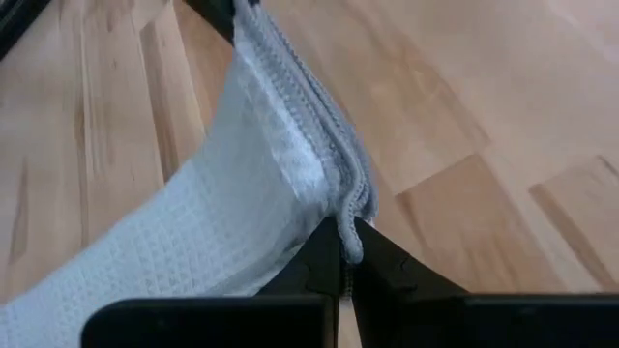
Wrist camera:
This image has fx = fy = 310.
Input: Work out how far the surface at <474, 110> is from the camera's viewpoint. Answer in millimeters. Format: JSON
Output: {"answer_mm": 130}
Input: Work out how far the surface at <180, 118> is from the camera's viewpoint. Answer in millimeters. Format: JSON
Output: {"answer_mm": 231}
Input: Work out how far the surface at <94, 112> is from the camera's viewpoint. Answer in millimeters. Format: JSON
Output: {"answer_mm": 305}
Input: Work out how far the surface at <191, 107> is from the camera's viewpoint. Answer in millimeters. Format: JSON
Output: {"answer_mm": 228}
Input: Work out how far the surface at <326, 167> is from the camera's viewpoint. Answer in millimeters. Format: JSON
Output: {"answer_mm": 111}
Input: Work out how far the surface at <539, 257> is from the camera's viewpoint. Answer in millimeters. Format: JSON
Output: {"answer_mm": 106}
